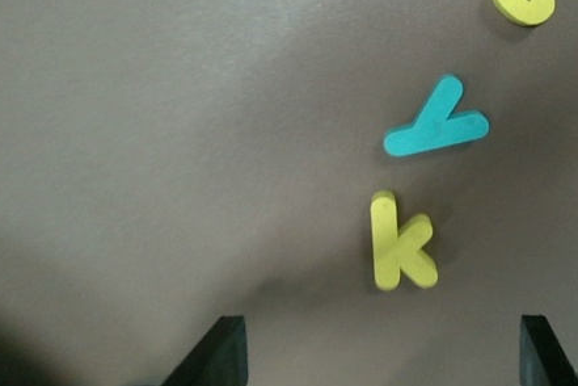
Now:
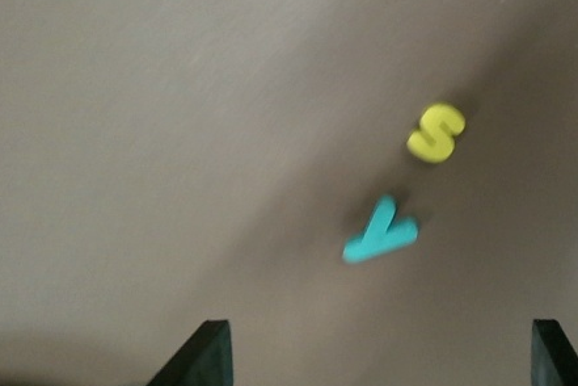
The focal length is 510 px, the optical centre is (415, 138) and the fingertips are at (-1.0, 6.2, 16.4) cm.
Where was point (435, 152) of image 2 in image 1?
[530, 10]
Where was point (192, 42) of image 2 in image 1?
out of view
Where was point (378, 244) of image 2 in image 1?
[433, 135]
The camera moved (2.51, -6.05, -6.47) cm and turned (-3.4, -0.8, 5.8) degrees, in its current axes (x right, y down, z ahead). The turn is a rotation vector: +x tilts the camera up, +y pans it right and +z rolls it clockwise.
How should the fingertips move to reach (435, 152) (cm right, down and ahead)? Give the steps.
Same point in image 1: (530, 10)
Lens distortion: small
Without the rotation = (530, 10) rotated by (3.4, 0.8, -5.8) degrees = (524, -35)
Parallax in y = -35 - 152 = -187 px
Pixels from centre = -35 - 138 = -173 px
Depth = (focal length * move down - pixels from centre * move ahead) / parallax = (510 * (-6.05) - (-173) * (-6.47)) / (-187) = (-3085.5 - 1119.31) / (-187) = -4204.81 / (-187) = 22.5 cm
Right of the camera = (x - centre x) * depth / focal length = (435 - 415) * 22.5 / 510 = 0.9 cm
Down from the camera = (y - centre y) * depth / focal length = (152 - 138) * 22.5 / 510 = 0.6 cm
Offset = (right, down, depth) - fingertips = (0.9, 0.6, 22.5) - (-1.0, 6.2, 16.4) = (1.9, -5.6, 6.1) cm
Is that point where the fingertips would close? no
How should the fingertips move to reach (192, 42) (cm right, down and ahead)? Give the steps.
Same point in image 1: out of view, so can't triangulate
Depth by eye: about 21.1 cm
Right of the camera = (x - centre x) * depth / focal length = (192 - 415) * 21.1 / 510 = -9.2 cm
Down from the camera = (y - centre y) * depth / focal length = (42 - 138) * 21.1 / 510 = -4.0 cm
Offset = (right, down, depth) - fingertips = (-9.2, -4.0, 21.1) - (-1.0, 6.2, 16.4) = (-8.2, -10.2, 4.7) cm
Is that point where the fingertips would close? no
